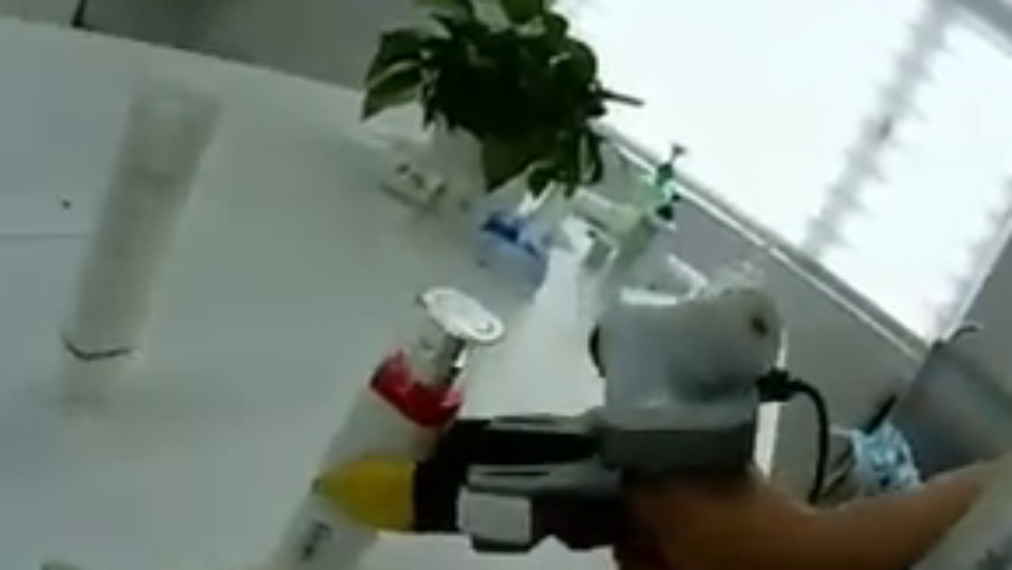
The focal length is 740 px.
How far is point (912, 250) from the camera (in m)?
1.96
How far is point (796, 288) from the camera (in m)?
2.09
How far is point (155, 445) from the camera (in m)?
0.39
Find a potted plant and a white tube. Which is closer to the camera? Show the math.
Potted plant: pixel (495, 68), depth: about 97.7 cm
White tube: pixel (169, 120), depth: about 33.3 cm
Comparison: 33.3 < 97.7
Answer: white tube
